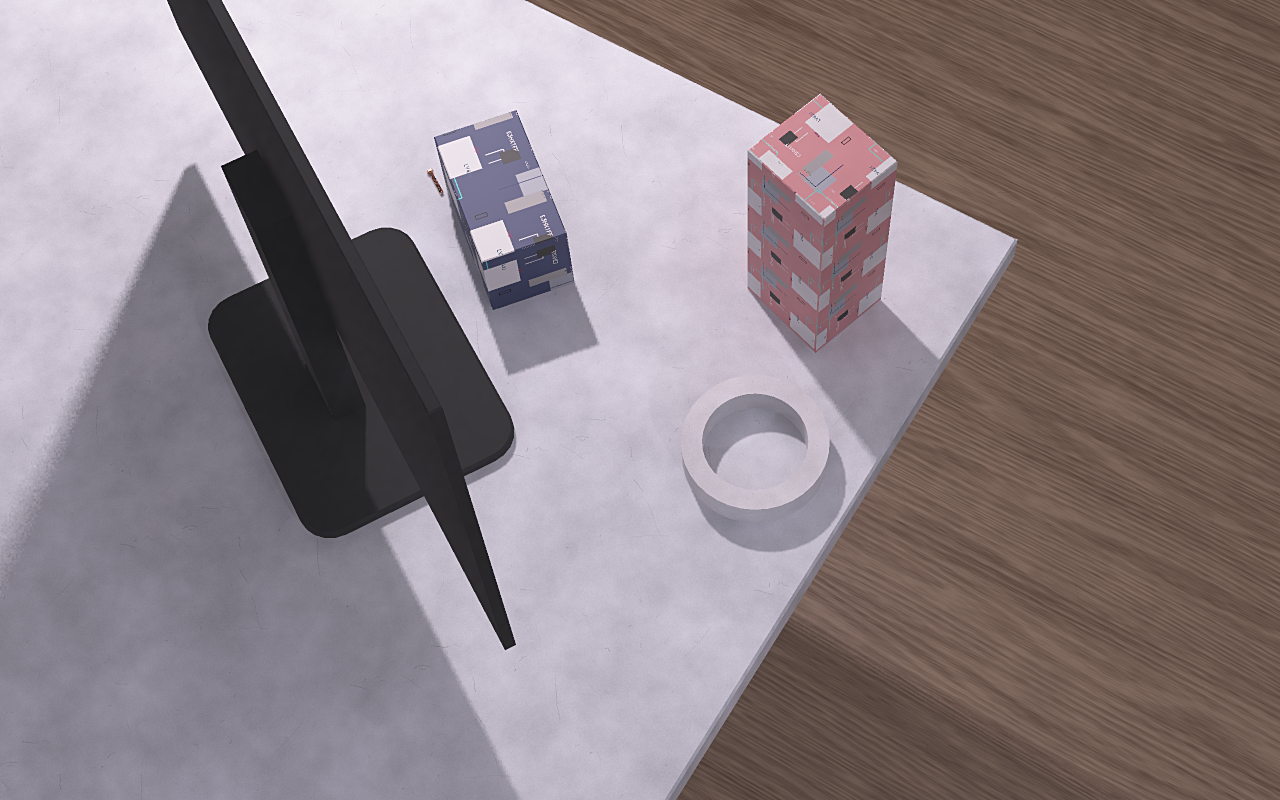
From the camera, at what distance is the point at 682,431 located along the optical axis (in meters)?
1.444

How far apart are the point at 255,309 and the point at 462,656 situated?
1.056 feet

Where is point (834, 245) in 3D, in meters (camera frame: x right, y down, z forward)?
(0.132, -0.105, 1.367)

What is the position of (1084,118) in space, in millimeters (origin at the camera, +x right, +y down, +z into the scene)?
(540, -342, 2439)

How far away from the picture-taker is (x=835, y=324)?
1.479m

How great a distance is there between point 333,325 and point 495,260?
14.9 cm

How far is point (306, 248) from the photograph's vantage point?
1.286m

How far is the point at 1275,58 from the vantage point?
8.083 feet

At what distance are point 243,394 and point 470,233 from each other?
0.208m

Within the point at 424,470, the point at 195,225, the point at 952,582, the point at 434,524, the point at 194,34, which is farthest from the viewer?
the point at 952,582

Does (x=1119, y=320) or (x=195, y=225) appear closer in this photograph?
(x=195, y=225)

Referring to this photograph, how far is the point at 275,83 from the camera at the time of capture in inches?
63.98

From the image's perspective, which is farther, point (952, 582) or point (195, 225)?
point (952, 582)

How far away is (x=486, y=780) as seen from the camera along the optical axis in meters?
1.362

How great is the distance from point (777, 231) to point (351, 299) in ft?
1.287

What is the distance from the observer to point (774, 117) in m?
2.461

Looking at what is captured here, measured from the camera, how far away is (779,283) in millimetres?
1461

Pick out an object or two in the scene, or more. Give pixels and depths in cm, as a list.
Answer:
- box (505,209): 147.5 cm
